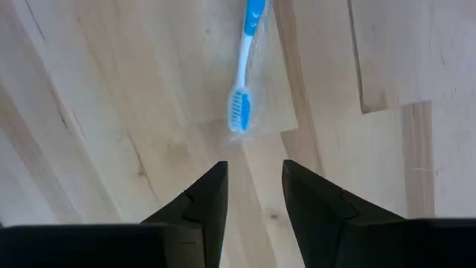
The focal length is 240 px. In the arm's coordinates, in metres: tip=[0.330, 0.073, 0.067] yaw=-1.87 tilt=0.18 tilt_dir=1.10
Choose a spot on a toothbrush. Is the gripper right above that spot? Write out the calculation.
Toothbrush: pixel (240, 97)
Going straight down, the gripper lands at: (269, 125)
Gap right in the picture ≈ -0.020 m
Gap up in the picture ≈ 0.021 m
Picture right, in the arm's axes = (cos(yaw), sin(yaw)) = (cos(-1.87), sin(-1.87)) = (-0.295, -0.956)
Picture up, in the arm's axes = (-sin(yaw), cos(yaw)) = (0.956, -0.295)
Move = gap right * picture right + gap up * picture up = -0.020 * (-0.295, -0.956) + 0.021 * (0.956, -0.295) = (0.026, 0.013) m
New position = tip + move = (0.330, 0.073) + (0.026, 0.013) = (0.356, 0.086) m
Distance to move = sqrt(0.026^2 + 0.013^2) = 0.029 m
Lined up (within 0.02 m)? 0.029 >= 0.02, so no
